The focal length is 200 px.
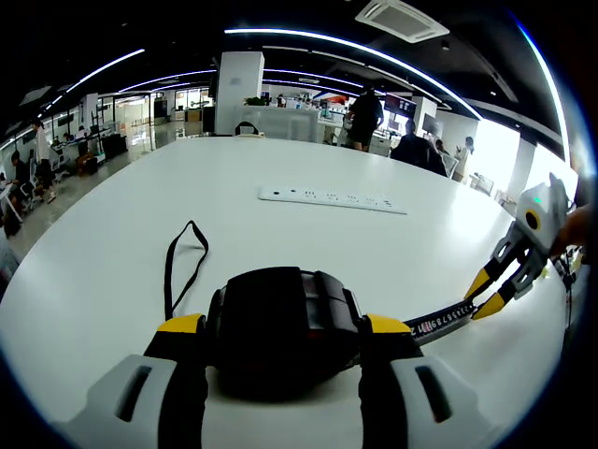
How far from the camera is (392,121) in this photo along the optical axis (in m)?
2.907

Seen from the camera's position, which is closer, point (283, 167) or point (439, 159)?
point (283, 167)

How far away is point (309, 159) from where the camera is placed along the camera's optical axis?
22.58 inches

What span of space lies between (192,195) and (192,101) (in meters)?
6.322

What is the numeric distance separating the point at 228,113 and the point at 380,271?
5.329m

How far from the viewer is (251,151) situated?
59.6 cm

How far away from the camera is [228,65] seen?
3.655 meters

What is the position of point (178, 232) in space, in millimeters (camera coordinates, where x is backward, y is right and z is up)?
(-227, -146, -9)

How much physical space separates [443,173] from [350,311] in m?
1.543

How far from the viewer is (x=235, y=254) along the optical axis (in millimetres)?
210

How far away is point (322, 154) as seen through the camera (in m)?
0.655

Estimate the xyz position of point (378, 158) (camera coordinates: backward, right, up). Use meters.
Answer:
(-0.805, 0.404, 0.307)

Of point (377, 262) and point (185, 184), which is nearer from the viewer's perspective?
point (377, 262)

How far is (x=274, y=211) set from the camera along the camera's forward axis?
0.295m

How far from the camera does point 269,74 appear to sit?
486.4 cm

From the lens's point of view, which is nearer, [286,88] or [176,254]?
[176,254]

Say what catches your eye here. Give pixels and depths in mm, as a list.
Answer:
- round black tape measure case (281, 313): 73 mm

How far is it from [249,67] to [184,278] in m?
5.509
